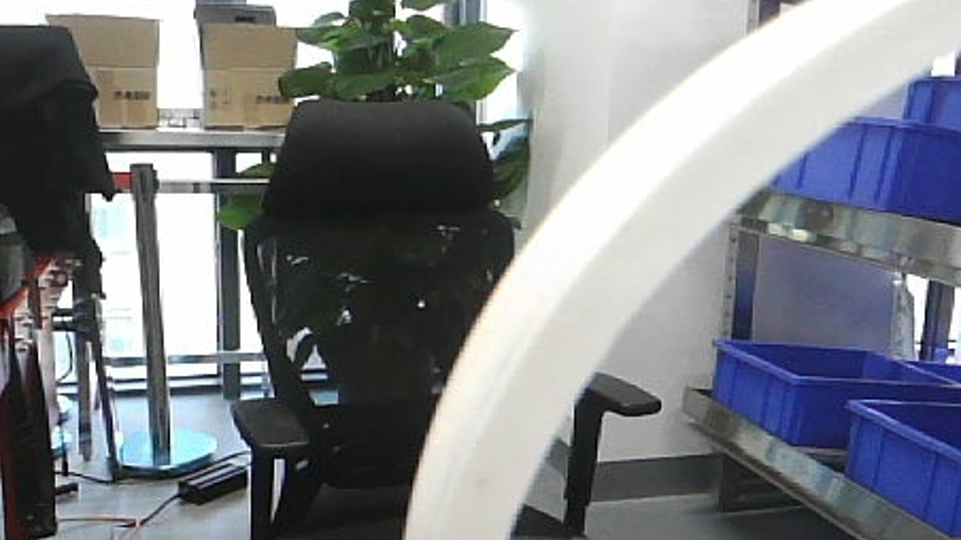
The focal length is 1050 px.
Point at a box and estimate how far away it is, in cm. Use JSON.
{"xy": [245, 56], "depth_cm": 278.3}
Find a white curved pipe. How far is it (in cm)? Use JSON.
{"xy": [747, 113], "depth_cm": 7.7}
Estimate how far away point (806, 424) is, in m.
2.180
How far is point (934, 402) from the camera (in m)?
2.212
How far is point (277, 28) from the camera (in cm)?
279.0
